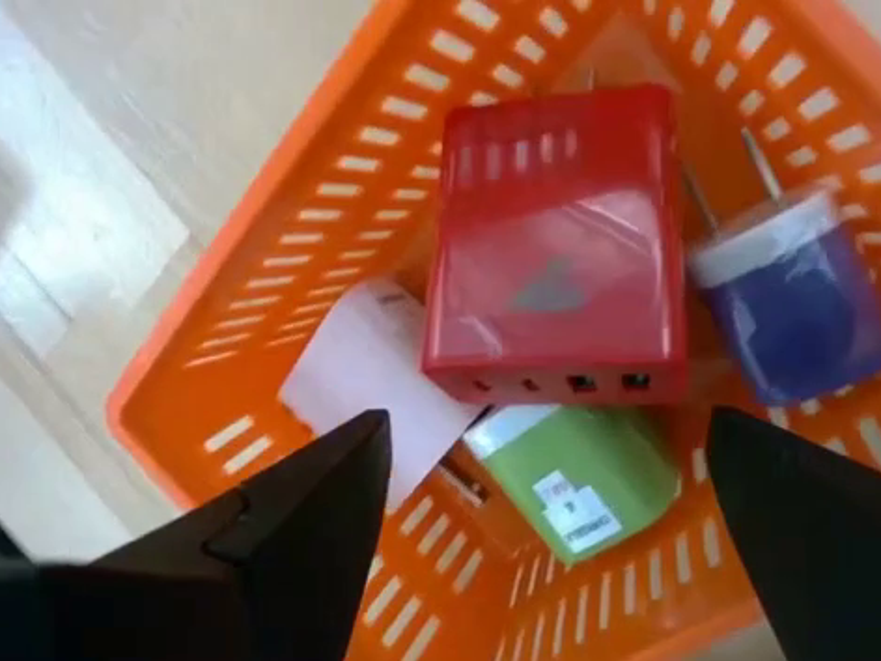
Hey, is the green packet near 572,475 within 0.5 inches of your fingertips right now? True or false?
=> False.
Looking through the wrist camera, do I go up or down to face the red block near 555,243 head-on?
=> Up.
